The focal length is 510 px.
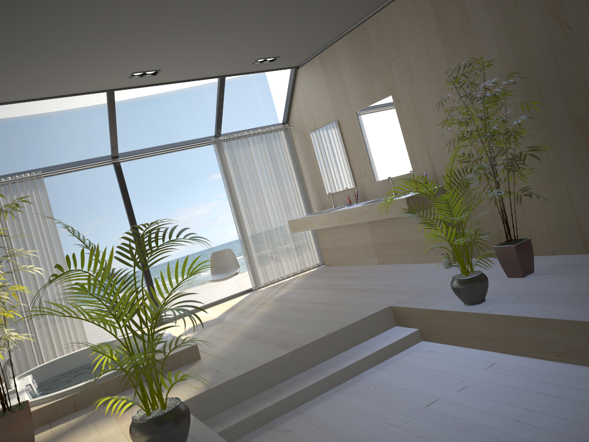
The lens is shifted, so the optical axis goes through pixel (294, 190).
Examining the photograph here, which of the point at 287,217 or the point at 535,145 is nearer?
the point at 535,145

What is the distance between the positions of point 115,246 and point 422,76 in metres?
13.0

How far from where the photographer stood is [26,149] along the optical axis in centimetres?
1504

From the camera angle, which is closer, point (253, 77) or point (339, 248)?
point (339, 248)

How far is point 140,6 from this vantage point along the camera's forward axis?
3.81 metres

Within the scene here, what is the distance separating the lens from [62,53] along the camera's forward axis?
4283 mm

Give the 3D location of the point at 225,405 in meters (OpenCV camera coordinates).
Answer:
(-0.46, 1.43, 3.38)

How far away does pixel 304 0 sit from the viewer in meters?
4.61

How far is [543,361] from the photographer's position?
3.02 metres

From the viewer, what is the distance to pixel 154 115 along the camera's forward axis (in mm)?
16649

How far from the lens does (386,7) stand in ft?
17.4

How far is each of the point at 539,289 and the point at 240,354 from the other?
2246mm

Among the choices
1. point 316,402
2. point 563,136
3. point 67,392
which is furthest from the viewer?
point 563,136

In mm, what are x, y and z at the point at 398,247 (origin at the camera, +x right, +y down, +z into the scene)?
(1186, 644, 5783)

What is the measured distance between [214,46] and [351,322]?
119 inches

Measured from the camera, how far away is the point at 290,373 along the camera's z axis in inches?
143

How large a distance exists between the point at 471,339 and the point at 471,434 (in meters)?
1.10

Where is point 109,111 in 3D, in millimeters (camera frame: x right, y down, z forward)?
(-2104, -892, 5793)

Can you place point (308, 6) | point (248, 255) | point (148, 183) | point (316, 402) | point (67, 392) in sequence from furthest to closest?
point (148, 183) → point (248, 255) → point (308, 6) → point (67, 392) → point (316, 402)

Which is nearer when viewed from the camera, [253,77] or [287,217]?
[287,217]

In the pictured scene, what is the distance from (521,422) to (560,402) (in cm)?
25

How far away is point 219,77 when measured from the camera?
6300mm

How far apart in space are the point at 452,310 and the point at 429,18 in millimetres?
2794
